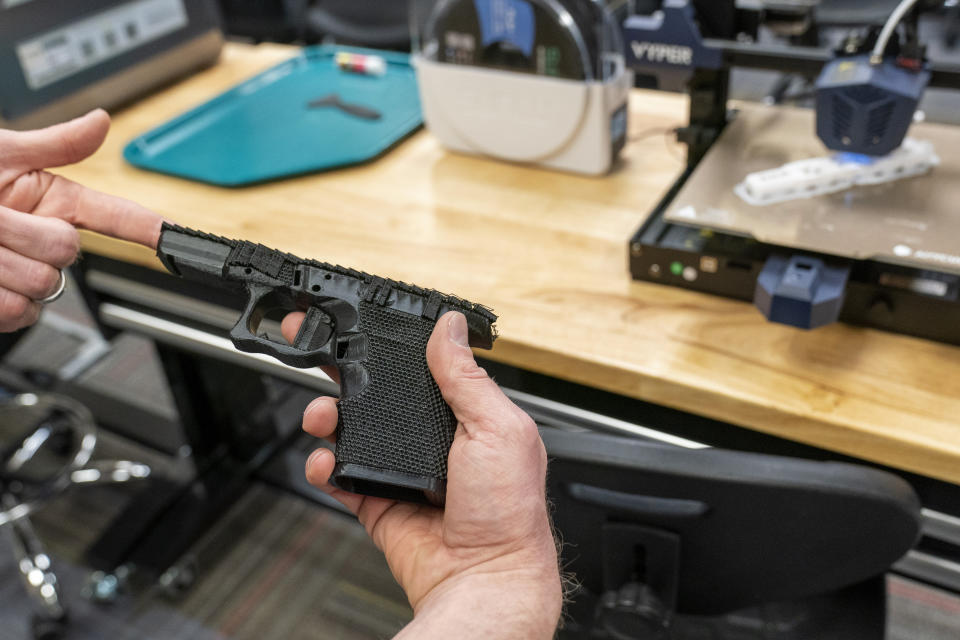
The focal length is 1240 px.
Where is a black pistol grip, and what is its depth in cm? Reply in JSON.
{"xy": [395, 414], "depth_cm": 69.4}
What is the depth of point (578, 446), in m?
0.703
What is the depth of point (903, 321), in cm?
84.9
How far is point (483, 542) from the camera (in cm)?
68.1
